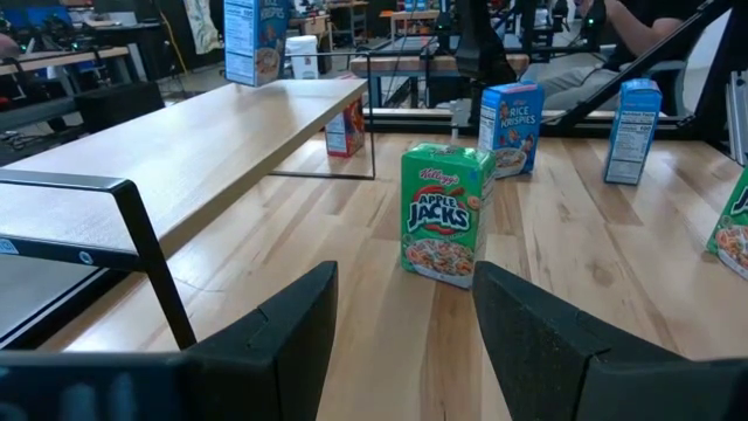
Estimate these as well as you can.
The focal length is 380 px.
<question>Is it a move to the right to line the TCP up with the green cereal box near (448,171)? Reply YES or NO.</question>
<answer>YES.</answer>
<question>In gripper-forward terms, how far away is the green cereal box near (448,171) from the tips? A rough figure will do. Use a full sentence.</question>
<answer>The axial distance from the jaws to the green cereal box near (448,171) is 20 centimetres.</answer>
